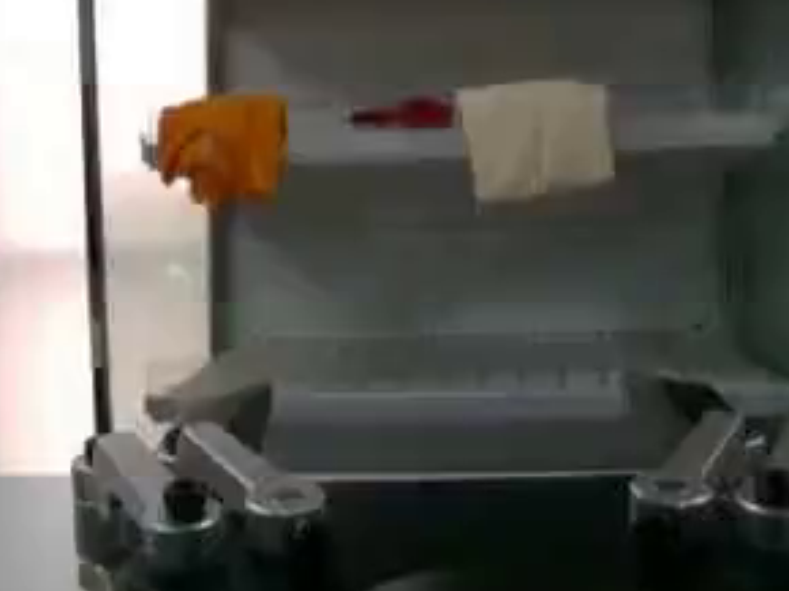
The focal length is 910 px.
- Check whether the width of the cloth seen at (537, 126) is under 0.091 m. Answer yes or no.
- No.
- What is the distance between the camera and the cloth seen at (537, 126), in m?
- Roughly 1.23 m.
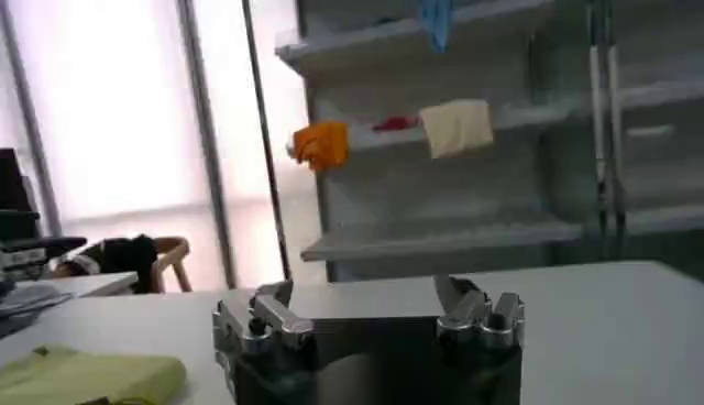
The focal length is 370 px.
- What is the distance between the camera and the cloth seen at (455, 121), in m?
- Roughly 1.12 m.
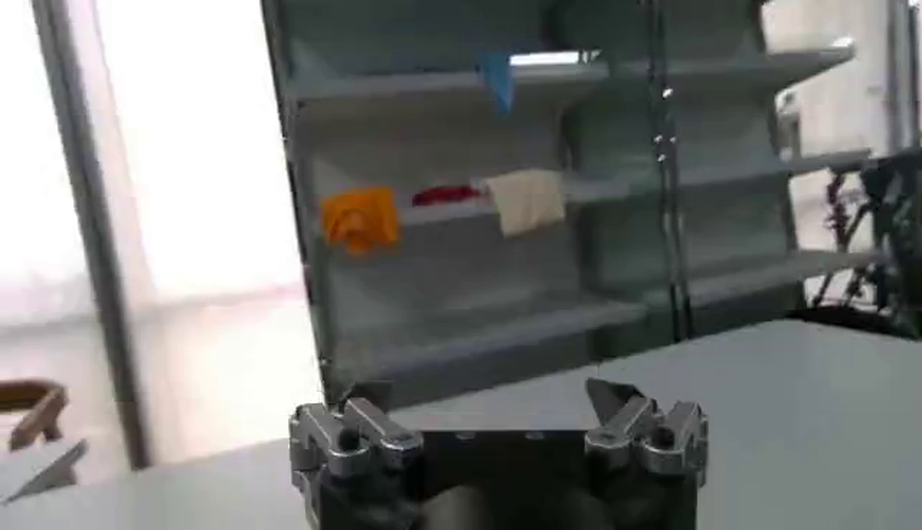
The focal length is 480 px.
- What is the distance between the camera and the cloth seen at (360, 212), in m?
- Roughly 1.15 m.
